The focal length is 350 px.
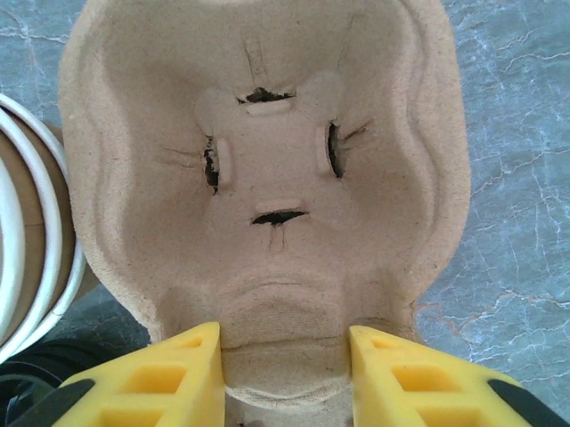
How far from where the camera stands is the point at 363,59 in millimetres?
107

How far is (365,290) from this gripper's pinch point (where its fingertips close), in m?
0.025

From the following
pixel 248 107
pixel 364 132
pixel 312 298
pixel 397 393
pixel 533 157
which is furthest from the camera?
pixel 533 157

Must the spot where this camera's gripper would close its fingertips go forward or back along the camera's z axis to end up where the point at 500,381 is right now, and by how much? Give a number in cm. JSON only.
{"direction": "back", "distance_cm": 3.0}

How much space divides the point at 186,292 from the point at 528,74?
206 mm

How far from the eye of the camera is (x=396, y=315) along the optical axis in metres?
0.093

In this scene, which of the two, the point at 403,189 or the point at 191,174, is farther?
the point at 191,174

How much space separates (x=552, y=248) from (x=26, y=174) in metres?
0.240

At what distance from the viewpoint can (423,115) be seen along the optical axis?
0.090m

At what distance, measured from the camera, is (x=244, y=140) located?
0.131 m

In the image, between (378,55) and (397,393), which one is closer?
(397,393)

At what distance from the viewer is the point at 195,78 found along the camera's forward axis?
0.119 meters

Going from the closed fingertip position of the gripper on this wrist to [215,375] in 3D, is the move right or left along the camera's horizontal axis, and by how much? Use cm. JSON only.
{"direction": "left", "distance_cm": 1.7}

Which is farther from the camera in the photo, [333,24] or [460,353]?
[460,353]

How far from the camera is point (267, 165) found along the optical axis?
13.2cm

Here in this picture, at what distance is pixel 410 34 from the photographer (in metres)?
0.091

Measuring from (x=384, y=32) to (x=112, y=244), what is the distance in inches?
3.70

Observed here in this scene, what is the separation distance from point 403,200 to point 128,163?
77 mm

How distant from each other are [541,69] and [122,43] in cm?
20.6

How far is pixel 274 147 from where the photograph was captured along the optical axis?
13.1 cm

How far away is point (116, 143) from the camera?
0.312ft

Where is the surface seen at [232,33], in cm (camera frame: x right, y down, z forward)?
(-1.7, -5.4, 10.6)

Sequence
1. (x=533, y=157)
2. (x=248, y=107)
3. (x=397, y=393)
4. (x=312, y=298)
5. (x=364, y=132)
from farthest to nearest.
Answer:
(x=533, y=157) > (x=248, y=107) > (x=364, y=132) > (x=312, y=298) > (x=397, y=393)

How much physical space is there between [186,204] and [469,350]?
0.180 meters

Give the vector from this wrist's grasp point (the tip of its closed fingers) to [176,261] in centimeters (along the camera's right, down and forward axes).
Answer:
(-3.3, -2.0, 0.8)

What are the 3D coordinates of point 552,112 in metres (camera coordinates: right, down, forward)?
(0.144, -0.053, 0.188)

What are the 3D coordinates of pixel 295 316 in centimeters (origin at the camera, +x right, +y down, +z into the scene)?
(0.2, 2.7, 8.8)
